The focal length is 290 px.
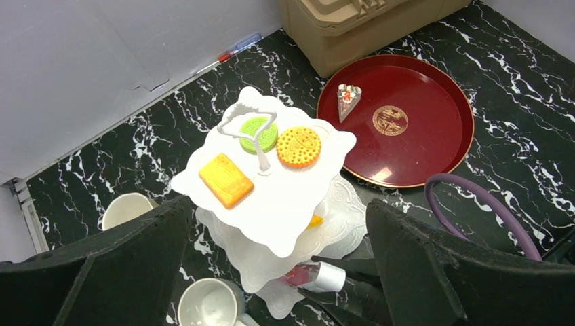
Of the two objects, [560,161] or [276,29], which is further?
[276,29]

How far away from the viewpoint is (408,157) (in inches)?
22.35

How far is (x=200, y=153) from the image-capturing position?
0.32 meters

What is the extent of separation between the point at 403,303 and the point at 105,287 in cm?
9.6

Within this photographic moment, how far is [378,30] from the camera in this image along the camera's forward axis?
590mm

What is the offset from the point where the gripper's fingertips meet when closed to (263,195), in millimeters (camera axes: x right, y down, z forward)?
(-17, 13, 153)

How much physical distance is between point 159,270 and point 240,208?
0.19 meters

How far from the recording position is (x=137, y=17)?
0.55 m

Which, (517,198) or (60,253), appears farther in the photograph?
(517,198)

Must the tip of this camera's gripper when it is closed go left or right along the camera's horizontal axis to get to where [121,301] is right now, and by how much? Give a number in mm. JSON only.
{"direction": "left", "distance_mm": 45}

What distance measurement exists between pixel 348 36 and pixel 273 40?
0.738ft

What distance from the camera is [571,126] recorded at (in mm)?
564

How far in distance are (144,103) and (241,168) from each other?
476 mm

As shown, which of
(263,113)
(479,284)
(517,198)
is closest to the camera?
(479,284)

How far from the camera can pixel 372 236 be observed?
0.457 ft

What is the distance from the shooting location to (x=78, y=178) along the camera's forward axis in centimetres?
62.0

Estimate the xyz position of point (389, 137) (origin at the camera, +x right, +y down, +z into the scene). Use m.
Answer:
(0.215, -0.057, 0.587)

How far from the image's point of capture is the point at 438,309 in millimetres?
81

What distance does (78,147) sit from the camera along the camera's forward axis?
650 millimetres

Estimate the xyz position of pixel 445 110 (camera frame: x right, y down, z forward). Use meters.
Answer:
(0.337, -0.114, 0.598)

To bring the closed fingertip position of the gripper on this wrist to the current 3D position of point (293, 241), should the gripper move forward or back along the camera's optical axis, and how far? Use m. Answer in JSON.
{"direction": "forward", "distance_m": 0.122}

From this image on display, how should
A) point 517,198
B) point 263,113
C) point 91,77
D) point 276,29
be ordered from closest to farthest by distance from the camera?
point 263,113 < point 517,198 < point 91,77 < point 276,29

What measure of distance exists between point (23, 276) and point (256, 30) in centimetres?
75.4

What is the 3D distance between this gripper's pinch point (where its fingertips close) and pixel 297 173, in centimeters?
15.9

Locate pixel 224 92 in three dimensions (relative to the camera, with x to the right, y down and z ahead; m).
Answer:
(-0.131, -0.167, 0.670)

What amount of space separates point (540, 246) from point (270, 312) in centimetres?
46.8

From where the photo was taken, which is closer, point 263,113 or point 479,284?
point 479,284
